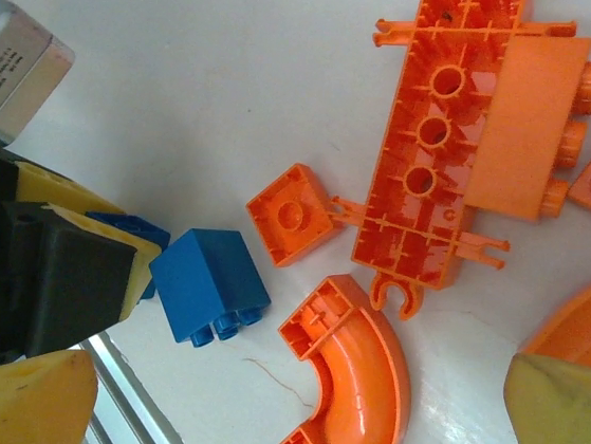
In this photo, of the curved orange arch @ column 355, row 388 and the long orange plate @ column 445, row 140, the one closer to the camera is the long orange plate.
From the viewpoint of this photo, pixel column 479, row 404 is 6 inches away.
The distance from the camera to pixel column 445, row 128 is 5 inches.
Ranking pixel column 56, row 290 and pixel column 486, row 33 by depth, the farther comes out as pixel column 56, row 290.
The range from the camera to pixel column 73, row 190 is 8 inches.
